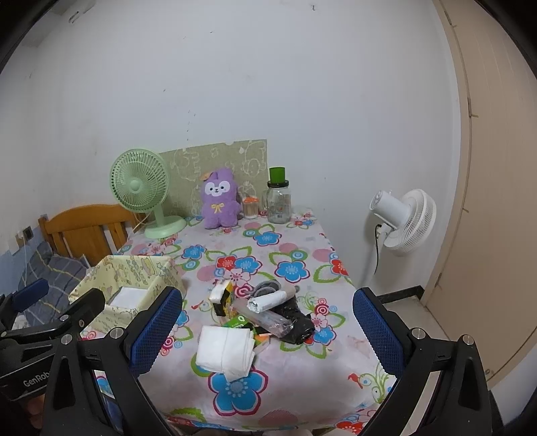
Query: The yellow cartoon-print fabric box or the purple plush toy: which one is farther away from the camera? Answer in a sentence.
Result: It would be the purple plush toy.
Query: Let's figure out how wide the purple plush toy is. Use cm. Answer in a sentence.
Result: It's about 12.5 cm across.
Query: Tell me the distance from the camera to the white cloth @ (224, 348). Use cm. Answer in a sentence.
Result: It's 25.0 cm away.
